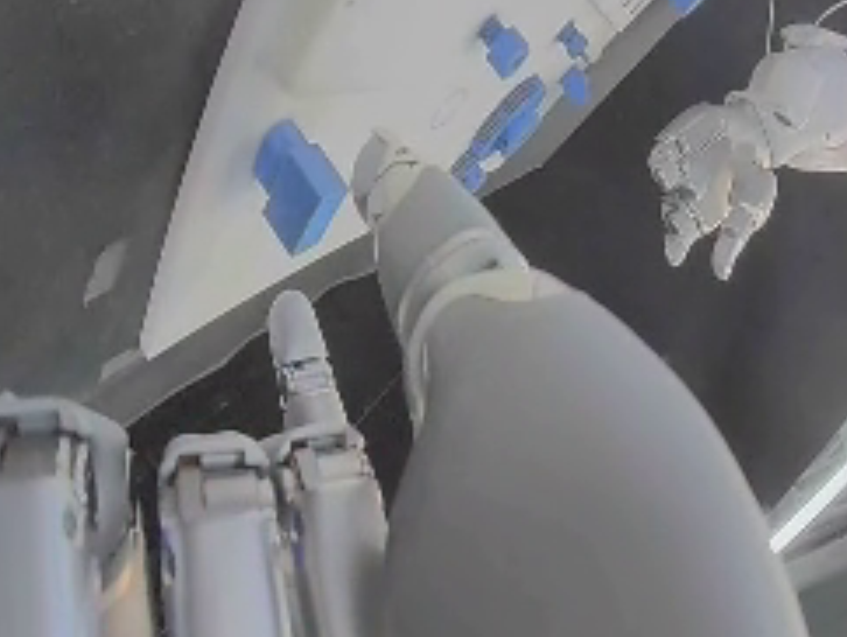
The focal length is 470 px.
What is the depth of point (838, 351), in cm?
99.3
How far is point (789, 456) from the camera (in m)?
1.087
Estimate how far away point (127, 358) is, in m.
0.162
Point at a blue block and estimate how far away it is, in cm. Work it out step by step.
Location: (302, 183)
Edge pixels: (267, 203), (329, 162)
Size in the image = sqrt((329 - 267)**2 + (203 - 162)**2) = 74 px
Actual size ~ 2.0 cm
Distance = focal length * actual size / size in the image = 470 * 2.0 / 74 = 12.7 cm
